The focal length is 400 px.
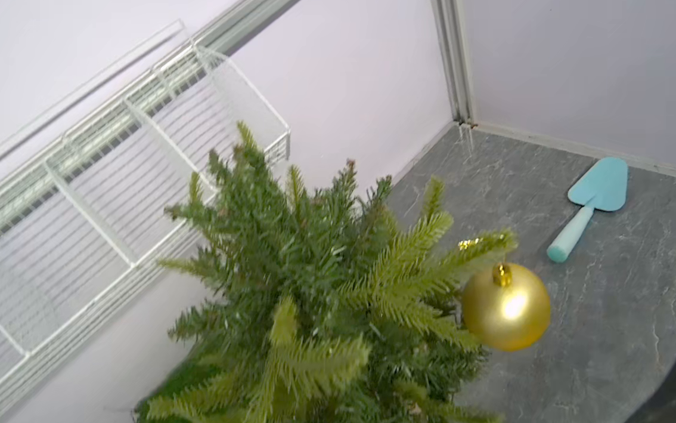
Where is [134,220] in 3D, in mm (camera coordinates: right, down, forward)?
(-287, 13, 557)

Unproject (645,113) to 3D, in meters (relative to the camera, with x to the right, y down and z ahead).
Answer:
(0.454, -0.133, 0.620)

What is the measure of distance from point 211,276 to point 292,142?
1.431 ft

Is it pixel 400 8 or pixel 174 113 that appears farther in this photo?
pixel 400 8

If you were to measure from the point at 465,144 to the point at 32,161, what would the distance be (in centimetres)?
70.8

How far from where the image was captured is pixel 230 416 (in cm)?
31.0

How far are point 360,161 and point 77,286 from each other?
0.515m

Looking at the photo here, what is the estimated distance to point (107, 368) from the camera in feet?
1.927

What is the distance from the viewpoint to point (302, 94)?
2.204 feet

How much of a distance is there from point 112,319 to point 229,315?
390 mm

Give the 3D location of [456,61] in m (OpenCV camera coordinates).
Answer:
(0.235, -0.276, 0.828)

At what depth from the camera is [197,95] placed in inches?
22.30

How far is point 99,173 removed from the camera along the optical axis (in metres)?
0.514

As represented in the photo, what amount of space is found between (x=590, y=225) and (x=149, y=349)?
0.695 metres

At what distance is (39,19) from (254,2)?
0.249 meters

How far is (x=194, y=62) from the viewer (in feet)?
1.765

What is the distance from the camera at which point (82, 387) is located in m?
0.572

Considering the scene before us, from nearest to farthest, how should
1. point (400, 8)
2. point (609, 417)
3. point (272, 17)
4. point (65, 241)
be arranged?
point (609, 417)
point (65, 241)
point (272, 17)
point (400, 8)

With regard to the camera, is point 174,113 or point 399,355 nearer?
point 399,355

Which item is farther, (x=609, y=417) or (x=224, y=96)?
(x=224, y=96)

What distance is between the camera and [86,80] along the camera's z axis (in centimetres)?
47.9

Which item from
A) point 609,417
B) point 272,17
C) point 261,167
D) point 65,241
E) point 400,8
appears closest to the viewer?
point 261,167

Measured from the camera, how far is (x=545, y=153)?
2.378 feet
